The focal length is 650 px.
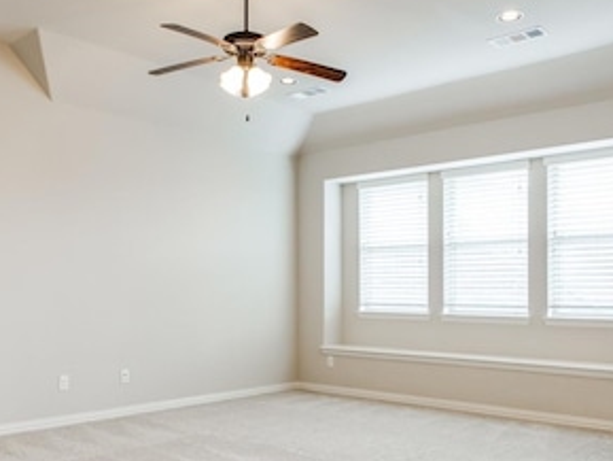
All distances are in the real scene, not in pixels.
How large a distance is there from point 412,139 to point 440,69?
1089 millimetres

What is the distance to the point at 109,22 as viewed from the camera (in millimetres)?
4759

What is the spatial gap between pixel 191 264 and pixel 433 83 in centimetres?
287

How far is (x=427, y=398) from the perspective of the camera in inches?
251

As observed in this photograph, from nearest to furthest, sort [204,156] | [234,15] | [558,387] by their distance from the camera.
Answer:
[234,15] → [558,387] → [204,156]

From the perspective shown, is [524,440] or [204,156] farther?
[204,156]

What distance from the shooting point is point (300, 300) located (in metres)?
7.54

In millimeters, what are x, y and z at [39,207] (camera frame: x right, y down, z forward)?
(-2203, -181, 5294)

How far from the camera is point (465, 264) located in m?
6.71

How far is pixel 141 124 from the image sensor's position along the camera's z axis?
20.0 feet

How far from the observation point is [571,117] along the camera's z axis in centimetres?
571

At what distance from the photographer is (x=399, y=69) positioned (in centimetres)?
577

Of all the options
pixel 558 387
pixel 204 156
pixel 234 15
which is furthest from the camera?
pixel 204 156

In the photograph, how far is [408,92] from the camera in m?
6.45

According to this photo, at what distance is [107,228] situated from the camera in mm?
5754

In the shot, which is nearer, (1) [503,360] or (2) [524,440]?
(2) [524,440]

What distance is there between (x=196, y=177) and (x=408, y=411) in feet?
10.1

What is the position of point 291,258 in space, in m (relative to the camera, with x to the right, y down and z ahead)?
(-0.18, 0.34, 7.57)

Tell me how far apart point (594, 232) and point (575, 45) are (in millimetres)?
1635

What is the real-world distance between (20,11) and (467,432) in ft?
15.0

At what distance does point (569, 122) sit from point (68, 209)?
4322mm

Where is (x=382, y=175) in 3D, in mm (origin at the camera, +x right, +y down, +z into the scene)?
(813, -575, 7150)
